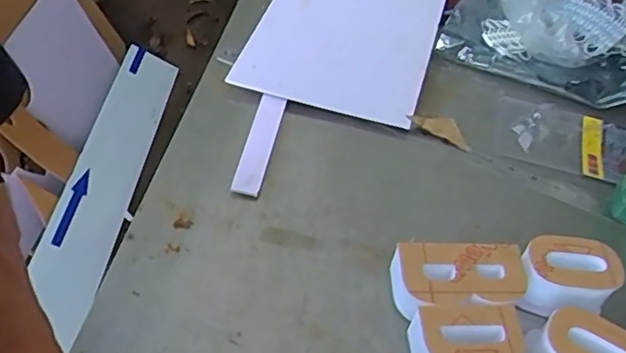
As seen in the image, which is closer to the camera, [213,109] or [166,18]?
[213,109]

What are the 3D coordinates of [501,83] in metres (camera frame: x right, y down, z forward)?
(0.240, -0.118, 0.772)

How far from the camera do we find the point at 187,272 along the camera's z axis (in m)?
0.55

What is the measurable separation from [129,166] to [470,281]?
127.1 cm

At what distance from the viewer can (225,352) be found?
50.6 centimetres

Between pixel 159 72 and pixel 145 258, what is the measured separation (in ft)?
4.37

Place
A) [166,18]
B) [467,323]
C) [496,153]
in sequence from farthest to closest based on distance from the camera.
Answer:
[166,18] → [496,153] → [467,323]

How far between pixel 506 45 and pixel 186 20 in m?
1.43

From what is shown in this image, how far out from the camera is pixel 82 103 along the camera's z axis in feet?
5.26

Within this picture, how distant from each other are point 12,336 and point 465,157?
0.51 m

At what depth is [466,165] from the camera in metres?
0.67

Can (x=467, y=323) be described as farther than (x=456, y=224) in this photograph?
No

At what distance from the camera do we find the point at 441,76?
77.8 centimetres

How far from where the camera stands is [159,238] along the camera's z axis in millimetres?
569

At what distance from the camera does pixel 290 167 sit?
653mm

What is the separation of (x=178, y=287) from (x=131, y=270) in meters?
0.05

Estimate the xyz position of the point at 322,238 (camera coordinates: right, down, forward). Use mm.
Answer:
(10, 60, 588)

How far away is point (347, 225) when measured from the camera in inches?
23.66

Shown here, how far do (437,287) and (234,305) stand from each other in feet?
0.58

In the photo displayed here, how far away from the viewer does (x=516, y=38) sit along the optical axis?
0.79 metres

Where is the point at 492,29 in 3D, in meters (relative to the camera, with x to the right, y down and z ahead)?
(0.240, -0.196, 0.809)

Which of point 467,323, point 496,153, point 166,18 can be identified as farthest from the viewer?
point 166,18
